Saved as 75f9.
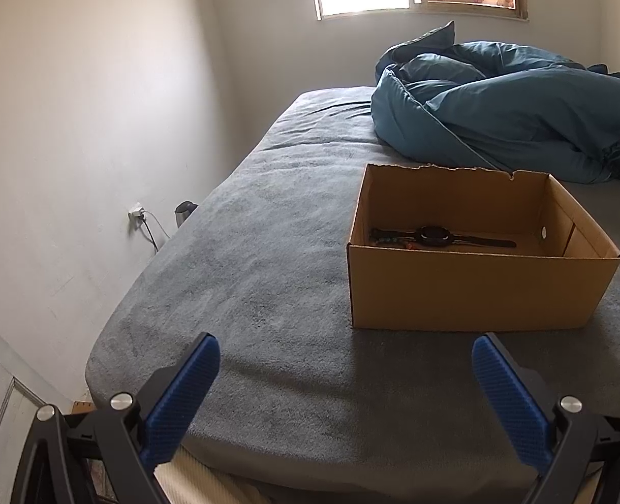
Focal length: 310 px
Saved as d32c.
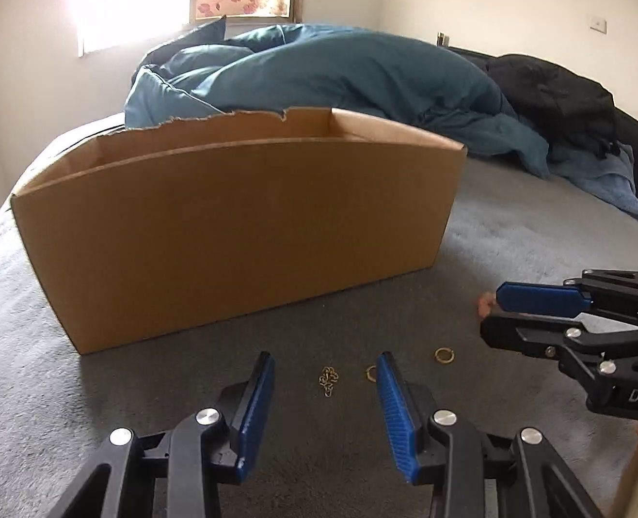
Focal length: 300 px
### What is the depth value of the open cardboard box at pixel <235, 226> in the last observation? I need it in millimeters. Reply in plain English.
From the lens, the open cardboard box at pixel <235, 226> in the last observation is about 150 millimetres away.

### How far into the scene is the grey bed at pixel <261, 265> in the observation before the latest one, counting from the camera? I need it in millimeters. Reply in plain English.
From where the picture was taken, the grey bed at pixel <261, 265> in the observation before the latest one is about 444 millimetres away.

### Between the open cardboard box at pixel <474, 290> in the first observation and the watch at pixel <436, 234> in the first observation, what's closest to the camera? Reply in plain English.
In the comparison between the open cardboard box at pixel <474, 290> in the first observation and the watch at pixel <436, 234> in the first observation, the closer to the camera is the open cardboard box.

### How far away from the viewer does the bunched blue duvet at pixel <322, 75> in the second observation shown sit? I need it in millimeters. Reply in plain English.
The z-distance from the camera to the bunched blue duvet at pixel <322, 75> in the second observation shown is 463 millimetres.

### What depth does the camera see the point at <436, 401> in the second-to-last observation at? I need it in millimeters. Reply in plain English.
The range from the camera to the point at <436, 401> in the second-to-last observation is 251 millimetres.

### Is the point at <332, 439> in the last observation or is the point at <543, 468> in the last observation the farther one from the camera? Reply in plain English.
Of the point at <332, 439> in the last observation and the point at <543, 468> in the last observation, the more distant from the viewpoint is the point at <332, 439> in the last observation.

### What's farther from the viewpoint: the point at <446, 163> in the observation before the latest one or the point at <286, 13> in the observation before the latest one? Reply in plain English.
Of the point at <446, 163> in the observation before the latest one and the point at <286, 13> in the observation before the latest one, the one with the larger depth is the point at <286, 13> in the observation before the latest one.

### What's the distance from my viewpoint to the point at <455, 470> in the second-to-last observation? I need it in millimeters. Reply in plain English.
From the lens, the point at <455, 470> in the second-to-last observation is about 199 millimetres away.

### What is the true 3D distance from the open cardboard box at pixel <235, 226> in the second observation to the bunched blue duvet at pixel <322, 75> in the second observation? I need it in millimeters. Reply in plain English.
The real-world distance between the open cardboard box at pixel <235, 226> in the second observation and the bunched blue duvet at pixel <322, 75> in the second observation is approximately 445 millimetres.

